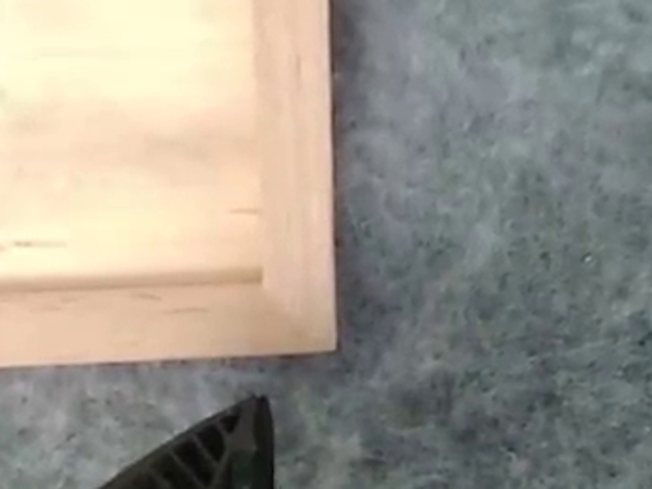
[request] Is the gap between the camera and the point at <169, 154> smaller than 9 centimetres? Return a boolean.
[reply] false
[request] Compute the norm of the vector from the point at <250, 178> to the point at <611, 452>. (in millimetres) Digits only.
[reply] 74
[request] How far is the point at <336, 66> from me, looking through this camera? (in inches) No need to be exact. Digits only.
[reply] 5
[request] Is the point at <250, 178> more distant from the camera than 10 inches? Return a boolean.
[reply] false
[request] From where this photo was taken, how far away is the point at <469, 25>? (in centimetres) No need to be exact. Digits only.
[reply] 13
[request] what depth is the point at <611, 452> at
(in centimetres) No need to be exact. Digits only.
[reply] 14
